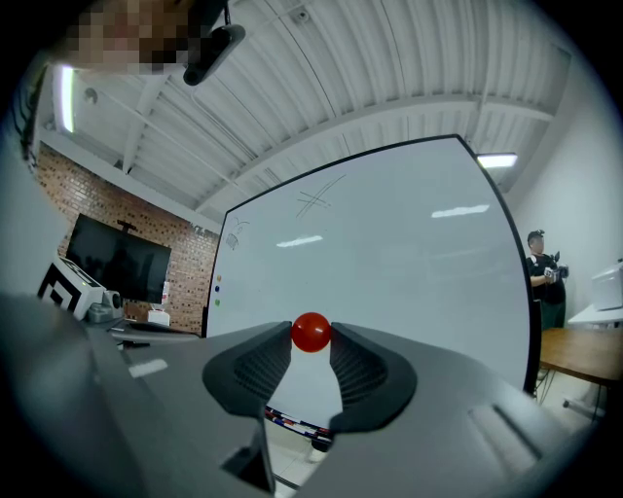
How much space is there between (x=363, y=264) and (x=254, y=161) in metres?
1.932

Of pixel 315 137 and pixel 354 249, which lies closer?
pixel 354 249

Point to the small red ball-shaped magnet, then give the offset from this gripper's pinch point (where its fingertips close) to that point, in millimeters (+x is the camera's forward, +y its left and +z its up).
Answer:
(311, 332), offset (-5, -7, -10)

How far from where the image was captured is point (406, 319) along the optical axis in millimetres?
277

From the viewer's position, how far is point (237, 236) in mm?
680

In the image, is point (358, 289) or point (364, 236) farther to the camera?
point (364, 236)

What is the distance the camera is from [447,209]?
298 mm

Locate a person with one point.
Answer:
(540, 265)

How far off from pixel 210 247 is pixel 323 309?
2844 millimetres

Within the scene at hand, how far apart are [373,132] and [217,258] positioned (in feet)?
6.606

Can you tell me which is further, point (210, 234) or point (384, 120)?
point (210, 234)

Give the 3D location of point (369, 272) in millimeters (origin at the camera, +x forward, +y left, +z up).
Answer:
(352, -144, -63)

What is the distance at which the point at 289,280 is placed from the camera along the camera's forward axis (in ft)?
1.493

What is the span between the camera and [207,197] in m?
2.052

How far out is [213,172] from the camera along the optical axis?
1.761 meters

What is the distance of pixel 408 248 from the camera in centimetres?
32.4

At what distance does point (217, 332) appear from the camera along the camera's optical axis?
54.9cm

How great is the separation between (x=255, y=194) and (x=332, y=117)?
64.02 inches

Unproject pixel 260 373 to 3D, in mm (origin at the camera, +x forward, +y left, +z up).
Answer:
(63, 28, -69)
